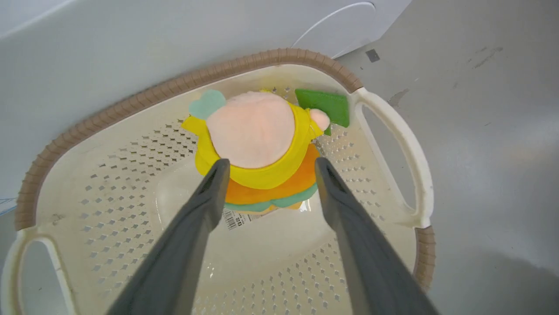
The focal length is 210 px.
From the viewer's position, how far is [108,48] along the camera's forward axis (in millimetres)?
127

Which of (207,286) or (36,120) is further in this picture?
(207,286)

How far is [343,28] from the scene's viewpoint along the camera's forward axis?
0.22 m

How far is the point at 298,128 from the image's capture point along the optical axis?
0.18m

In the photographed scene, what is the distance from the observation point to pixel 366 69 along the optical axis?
1.078ft

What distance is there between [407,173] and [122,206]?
0.39 metres

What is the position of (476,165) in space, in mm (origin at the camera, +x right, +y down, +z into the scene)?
(311, 21, 312)

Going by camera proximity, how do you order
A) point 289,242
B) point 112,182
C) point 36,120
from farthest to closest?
point 289,242
point 112,182
point 36,120

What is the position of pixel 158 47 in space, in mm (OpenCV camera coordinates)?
(-78, -71, 143)

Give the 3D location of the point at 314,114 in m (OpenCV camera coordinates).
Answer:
(0.036, -0.033, 0.191)

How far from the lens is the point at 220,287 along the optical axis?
276 mm

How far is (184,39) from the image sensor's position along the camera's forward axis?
0.15 m

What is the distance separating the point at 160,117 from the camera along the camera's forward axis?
0.20 metres

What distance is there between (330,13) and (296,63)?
0.06 m

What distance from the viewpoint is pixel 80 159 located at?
19.0cm

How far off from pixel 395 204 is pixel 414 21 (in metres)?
0.34

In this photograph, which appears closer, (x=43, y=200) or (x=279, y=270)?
(x=43, y=200)

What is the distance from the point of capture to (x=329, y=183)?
85 millimetres

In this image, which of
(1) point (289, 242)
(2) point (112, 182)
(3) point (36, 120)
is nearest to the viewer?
(3) point (36, 120)

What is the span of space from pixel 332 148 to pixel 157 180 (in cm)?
23.8

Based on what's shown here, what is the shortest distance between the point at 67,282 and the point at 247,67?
0.24m

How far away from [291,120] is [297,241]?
7.35 inches

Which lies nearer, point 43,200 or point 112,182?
point 43,200
